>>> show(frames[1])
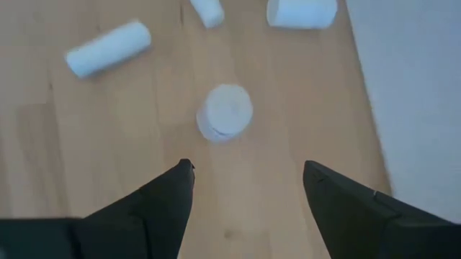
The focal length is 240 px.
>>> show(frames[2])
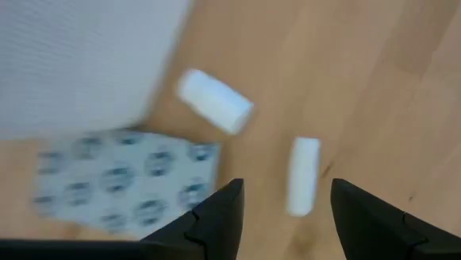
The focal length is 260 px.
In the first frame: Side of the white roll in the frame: left.
